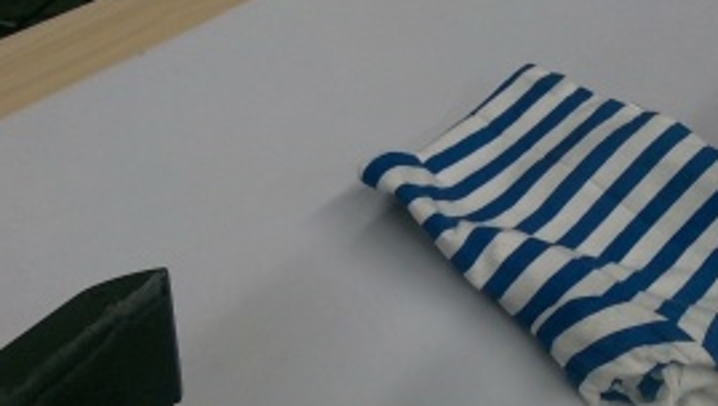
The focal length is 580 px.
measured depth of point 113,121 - 31.7 cm
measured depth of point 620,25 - 38.5 cm
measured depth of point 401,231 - 27.3 cm
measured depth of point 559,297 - 21.7 cm
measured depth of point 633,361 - 19.5 cm
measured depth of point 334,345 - 23.5 cm
